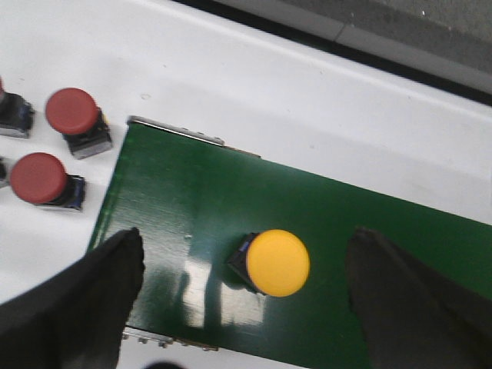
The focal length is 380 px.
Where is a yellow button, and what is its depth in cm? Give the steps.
Position in the image: (277, 257)
Endpoints: (278, 230), (278, 296)
Apparent span = 296 − 230 = 66 px
Actual span ≈ 3.5 cm
Distance = focal length × actual span ÷ apparent span = 380 × 3.5 ÷ 66 = 20.2 cm
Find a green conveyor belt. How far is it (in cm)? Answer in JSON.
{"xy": [194, 195], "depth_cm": 29.6}
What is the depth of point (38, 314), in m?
0.066
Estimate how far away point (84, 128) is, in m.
0.287
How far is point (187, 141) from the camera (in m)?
0.304
